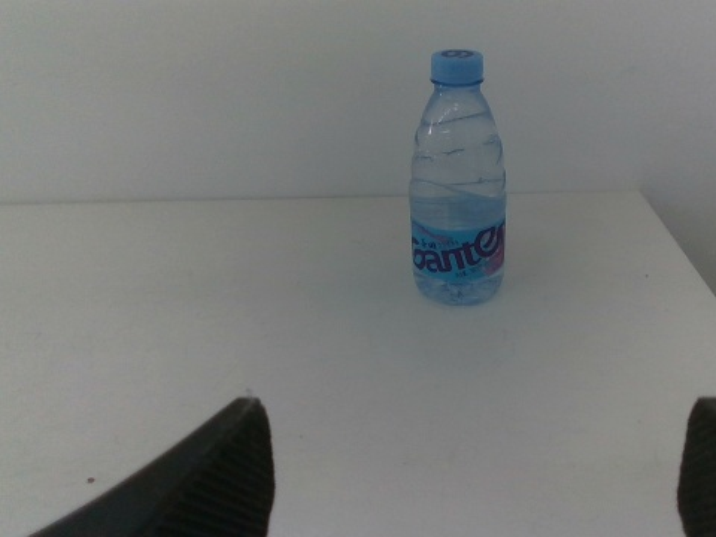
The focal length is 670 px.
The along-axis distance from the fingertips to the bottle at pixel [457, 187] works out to 31 cm.
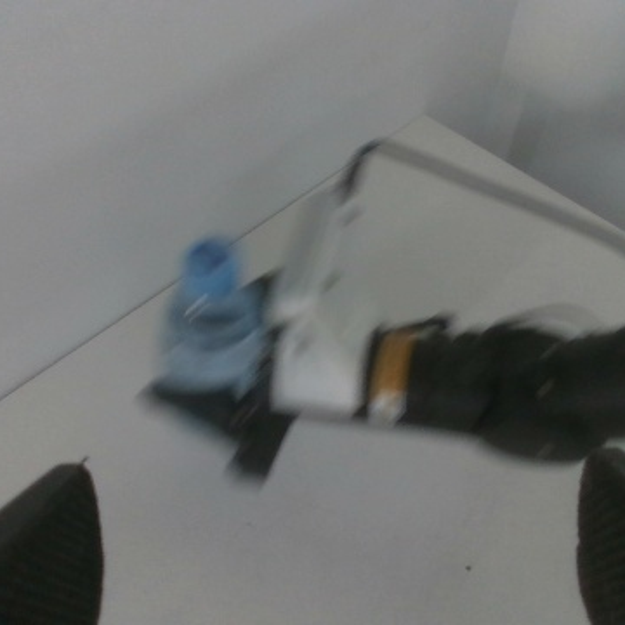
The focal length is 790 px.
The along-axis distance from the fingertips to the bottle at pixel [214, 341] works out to 30 cm.
